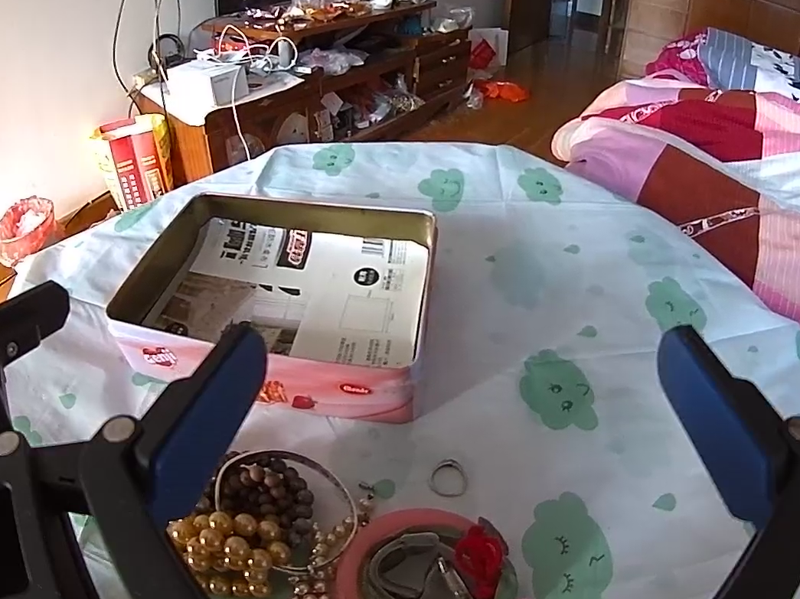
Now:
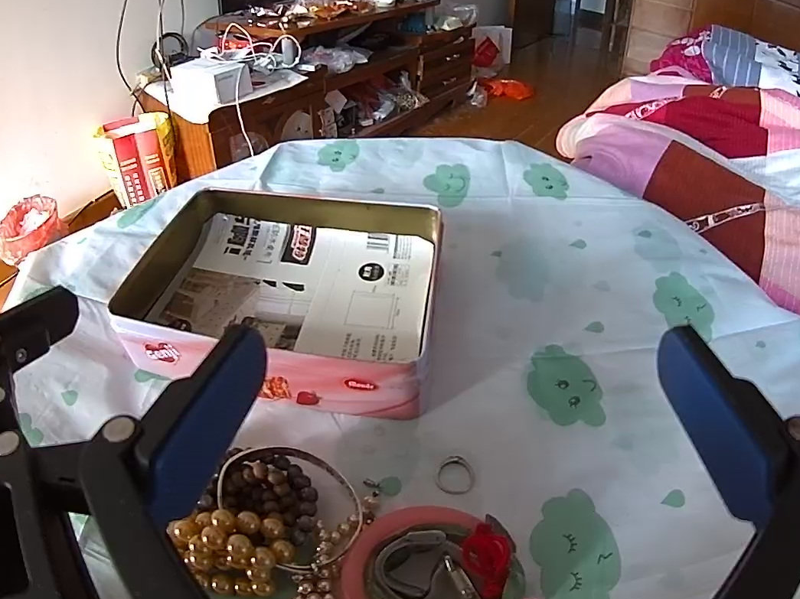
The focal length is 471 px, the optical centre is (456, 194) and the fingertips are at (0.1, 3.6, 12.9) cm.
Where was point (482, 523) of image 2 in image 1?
[475, 526]
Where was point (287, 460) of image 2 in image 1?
[283, 463]
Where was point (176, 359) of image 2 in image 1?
[173, 363]
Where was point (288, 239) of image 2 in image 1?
[284, 244]
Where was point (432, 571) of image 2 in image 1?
[426, 573]
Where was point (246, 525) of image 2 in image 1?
[244, 528]
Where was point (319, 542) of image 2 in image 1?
[315, 544]
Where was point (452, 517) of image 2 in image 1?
[446, 519]
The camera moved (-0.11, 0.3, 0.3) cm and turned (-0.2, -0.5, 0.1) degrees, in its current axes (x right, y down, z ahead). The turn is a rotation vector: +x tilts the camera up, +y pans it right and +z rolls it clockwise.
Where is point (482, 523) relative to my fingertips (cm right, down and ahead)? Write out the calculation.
In image 1: (475, 526)
Lens distortion: too large to triangulate
Depth by eye ≈ 16.6 cm
Right of the camera ≈ 1.1 cm
Down from the camera ≈ 14.2 cm
Offset = (right, down, depth) − fingertips = (1.1, 14.2, 16.6) − (0.1, 3.6, 12.9) = (1.0, 10.6, 3.7) cm
Would the fingertips close on that exact spot? no
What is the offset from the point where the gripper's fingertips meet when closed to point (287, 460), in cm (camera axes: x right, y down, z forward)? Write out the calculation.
In image 1: (283, 463)
Lens distortion: too large to triangulate
Depth by eye ≈ 19.3 cm
Right of the camera ≈ -8.3 cm
Down from the camera ≈ 13.0 cm
Offset = (right, down, depth) − fingertips = (-8.3, 13.0, 19.3) − (0.1, 3.6, 12.9) = (-8.4, 9.4, 6.4) cm
Would the fingertips close on that exact spot? no
